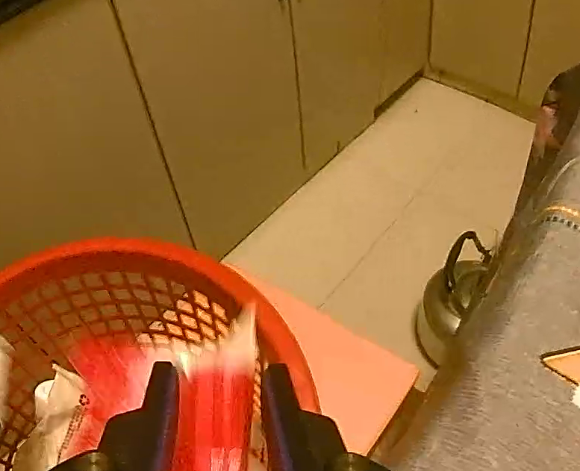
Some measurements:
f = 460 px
Say which is more distant from the camera: the blurred red wrapper near (224,458) or the metal kettle near (448,302).
1) the blurred red wrapper
2) the metal kettle
2
How far off is the point at (42,341) from whoever took this picture?
1) 22.5 cm
2) 13.7 cm
3) 37.1 cm
1
Checking: how far is the point at (63,150) from my camera right now?
1) 61.3 cm
2) 22.4 cm
3) 37.0 cm
4) 13.5 cm
1
